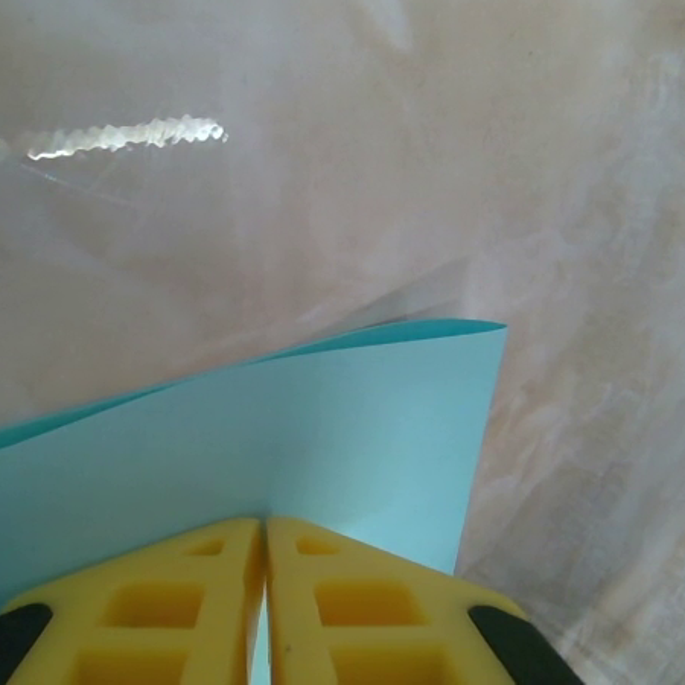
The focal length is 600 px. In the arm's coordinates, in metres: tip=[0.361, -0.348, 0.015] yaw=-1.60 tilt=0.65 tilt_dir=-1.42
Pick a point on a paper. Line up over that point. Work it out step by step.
Paper: pixel (349, 433)
Spot straight below the gripper: (258, 543)
Gap right in the picture ≈ 0.018 m
Gap up in the picture ≈ 0.014 m
Picture right, in the arm's axes = (cos(yaw), sin(yaw)) = (cos(-1.60), sin(-1.60)) = (-0.029, -1.000)
Picture up, in the arm's axes = (-sin(yaw), cos(yaw)) = (1.000, -0.029)
Move = gap right × picture right + gap up × picture up = 0.018 × (-0.029, -1.000) + 0.014 × (1.000, -0.029) = (0.013, -0.018) m
New position = tip + move = (0.361, -0.348) + (0.013, -0.018) = (0.374, -0.366) m
Distance to move = √(0.013² + (-0.018)²) = 0.022 m
Already lined up (within 0.02 m)? 0.022 ≥ 0.02, so no
